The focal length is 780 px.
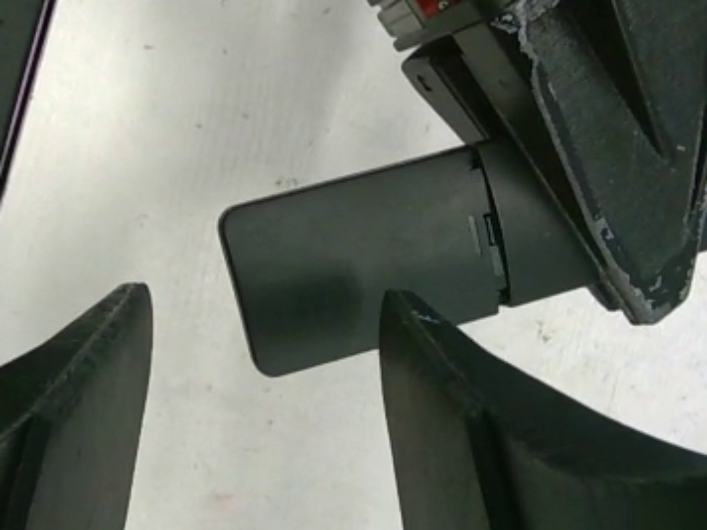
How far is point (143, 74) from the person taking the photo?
327 mm

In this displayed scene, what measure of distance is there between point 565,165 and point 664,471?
100mm

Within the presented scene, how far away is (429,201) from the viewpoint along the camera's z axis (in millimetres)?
172

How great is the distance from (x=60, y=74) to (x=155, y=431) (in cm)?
16.2

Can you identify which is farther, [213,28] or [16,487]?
[213,28]

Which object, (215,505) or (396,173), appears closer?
(396,173)

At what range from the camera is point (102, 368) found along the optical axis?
105mm

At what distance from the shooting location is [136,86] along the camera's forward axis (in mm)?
326

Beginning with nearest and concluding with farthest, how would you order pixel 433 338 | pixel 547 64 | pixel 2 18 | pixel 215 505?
pixel 433 338, pixel 547 64, pixel 2 18, pixel 215 505

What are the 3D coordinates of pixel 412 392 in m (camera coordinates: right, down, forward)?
(0.008, 0.018, 0.117)

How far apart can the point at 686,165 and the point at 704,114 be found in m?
0.012

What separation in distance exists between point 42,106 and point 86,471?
255mm

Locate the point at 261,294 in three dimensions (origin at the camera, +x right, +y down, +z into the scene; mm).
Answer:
(-20, 6, 166)

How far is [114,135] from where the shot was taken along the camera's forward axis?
1.071ft

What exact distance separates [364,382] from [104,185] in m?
0.152

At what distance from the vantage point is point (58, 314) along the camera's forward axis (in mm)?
329

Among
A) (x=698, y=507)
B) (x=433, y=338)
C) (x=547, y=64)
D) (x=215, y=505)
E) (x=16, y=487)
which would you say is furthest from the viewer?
(x=215, y=505)

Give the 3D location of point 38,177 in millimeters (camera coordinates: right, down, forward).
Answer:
(-133, -37, 319)

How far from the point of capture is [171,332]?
346 millimetres

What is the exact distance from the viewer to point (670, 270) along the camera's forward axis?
0.180 metres

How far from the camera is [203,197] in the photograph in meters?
0.342

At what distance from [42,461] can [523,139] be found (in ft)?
0.395

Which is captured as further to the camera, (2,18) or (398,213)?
(2,18)
